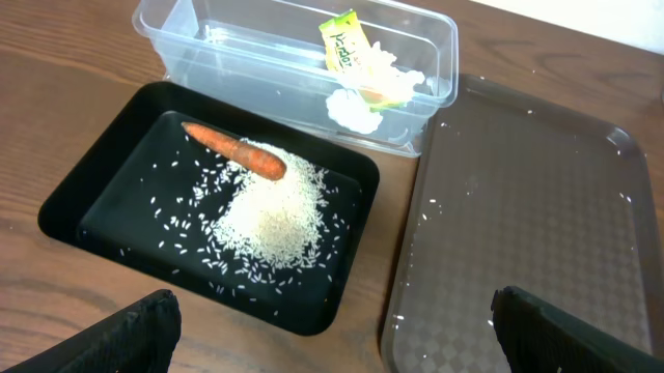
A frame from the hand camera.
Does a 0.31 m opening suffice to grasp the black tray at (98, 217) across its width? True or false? True
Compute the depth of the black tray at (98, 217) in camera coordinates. 0.329 m
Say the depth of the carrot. 0.355 m
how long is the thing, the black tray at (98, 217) 0.275 m
